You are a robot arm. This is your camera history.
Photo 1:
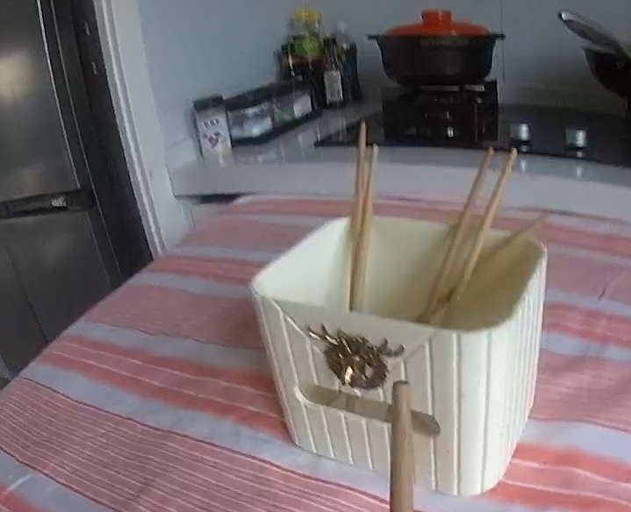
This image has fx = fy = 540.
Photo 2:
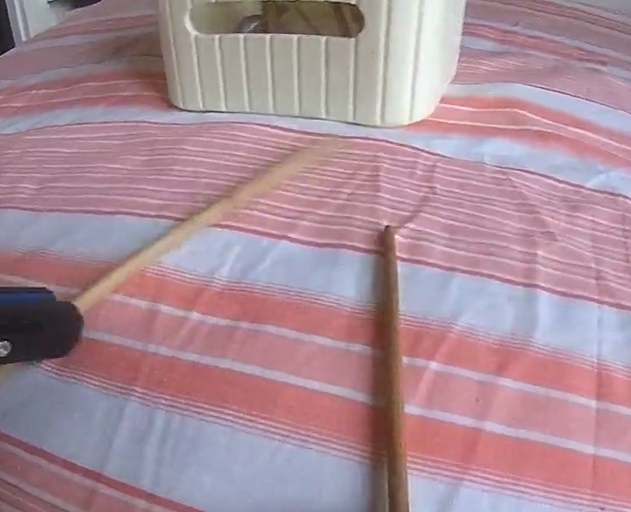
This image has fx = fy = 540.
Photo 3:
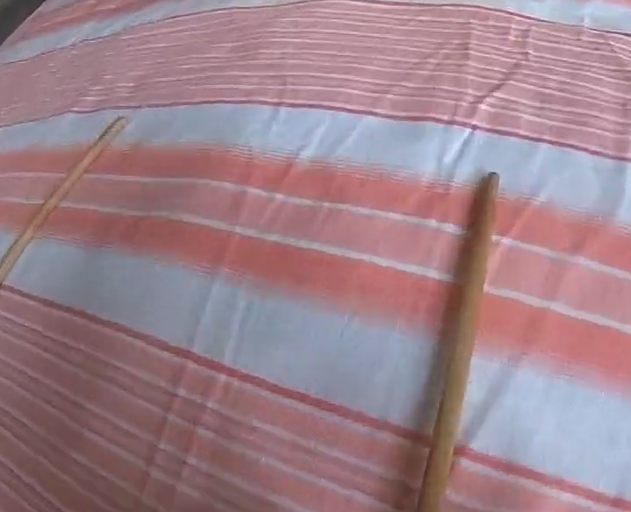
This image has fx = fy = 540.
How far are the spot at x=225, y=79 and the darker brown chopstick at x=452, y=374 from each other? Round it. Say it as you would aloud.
Eighteen centimetres.
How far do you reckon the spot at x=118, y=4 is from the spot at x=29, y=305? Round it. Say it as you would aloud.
Twenty-eight centimetres.
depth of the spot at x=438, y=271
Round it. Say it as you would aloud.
Fifteen centimetres.
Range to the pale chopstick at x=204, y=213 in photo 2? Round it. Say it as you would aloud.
Twenty-two centimetres.
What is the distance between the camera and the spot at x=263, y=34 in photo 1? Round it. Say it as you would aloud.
One hundred seventeen centimetres.
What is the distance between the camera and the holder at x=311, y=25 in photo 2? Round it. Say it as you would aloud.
Twenty-six centimetres.
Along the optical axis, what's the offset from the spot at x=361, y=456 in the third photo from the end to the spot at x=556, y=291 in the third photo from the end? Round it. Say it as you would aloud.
Seventeen centimetres.
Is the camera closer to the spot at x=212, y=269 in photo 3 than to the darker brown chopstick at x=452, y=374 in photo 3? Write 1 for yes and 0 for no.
0
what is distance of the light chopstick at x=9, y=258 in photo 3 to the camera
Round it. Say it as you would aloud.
Twenty-three centimetres.
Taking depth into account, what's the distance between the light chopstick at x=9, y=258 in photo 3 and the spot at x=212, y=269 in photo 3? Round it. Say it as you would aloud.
Thirteen centimetres.
